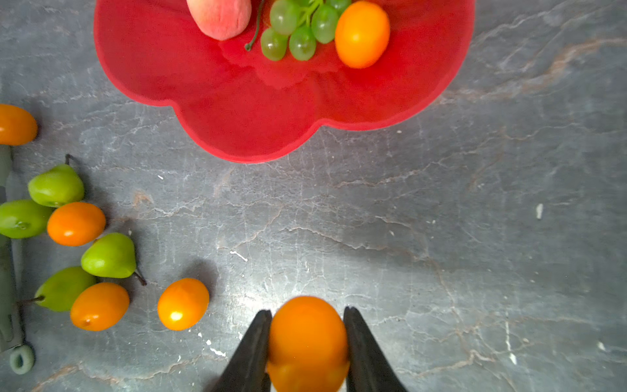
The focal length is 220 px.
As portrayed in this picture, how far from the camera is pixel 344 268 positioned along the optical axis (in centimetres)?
15.9

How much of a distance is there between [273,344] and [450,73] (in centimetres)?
13.1

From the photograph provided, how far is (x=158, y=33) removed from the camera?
6.10 inches

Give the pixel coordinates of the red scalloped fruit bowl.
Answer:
[254, 118]

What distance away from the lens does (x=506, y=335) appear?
14.1 centimetres

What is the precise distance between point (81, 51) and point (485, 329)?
15.23 inches

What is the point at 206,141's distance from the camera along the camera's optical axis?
122mm

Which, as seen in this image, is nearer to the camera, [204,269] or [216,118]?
[216,118]

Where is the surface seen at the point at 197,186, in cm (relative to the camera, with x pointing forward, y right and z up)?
(17.9, -9.0, 0.7)

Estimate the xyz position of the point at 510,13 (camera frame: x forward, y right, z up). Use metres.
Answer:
(0.143, 0.133, 0.111)

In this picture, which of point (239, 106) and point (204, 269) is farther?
point (204, 269)

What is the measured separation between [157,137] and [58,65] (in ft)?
0.42

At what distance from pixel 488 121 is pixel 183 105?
192 millimetres

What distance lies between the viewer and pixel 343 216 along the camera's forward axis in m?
0.16

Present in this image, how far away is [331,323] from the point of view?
79 millimetres

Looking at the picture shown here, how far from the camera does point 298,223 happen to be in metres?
0.17

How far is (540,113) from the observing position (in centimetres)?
14.0

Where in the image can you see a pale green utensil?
(7, 272)

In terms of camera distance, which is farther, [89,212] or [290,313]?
[89,212]
